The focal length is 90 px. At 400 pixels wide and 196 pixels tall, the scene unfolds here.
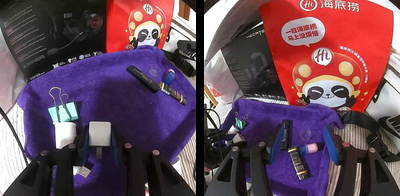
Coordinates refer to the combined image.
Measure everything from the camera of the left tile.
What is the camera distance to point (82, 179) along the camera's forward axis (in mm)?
85

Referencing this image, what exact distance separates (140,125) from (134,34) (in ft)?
0.667

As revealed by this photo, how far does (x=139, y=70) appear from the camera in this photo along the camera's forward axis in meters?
0.178

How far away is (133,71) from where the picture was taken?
0.581 feet

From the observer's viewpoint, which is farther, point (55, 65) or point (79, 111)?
point (55, 65)

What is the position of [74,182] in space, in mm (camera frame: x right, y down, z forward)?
(-32, 112, 82)

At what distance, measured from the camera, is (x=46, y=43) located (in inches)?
5.42

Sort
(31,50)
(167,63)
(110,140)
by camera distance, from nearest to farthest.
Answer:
(110,140), (31,50), (167,63)

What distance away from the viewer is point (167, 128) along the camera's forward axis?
119 millimetres

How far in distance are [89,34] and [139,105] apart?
6.84 inches

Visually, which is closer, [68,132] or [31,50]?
[68,132]

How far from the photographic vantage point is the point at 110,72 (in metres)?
0.183

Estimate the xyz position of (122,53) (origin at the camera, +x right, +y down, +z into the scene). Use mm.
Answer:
(53, -98, 180)

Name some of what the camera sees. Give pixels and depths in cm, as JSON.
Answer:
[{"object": "purple towel", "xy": [116, 90], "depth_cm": 16.1}, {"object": "teal binder clip", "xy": [63, 112], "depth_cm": 12.5}, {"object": "white charger block", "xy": [99, 133], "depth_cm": 9.8}]

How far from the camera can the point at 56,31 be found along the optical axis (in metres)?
0.129

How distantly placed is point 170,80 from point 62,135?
0.224m

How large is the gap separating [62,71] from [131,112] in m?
0.138

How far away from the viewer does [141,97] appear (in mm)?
153
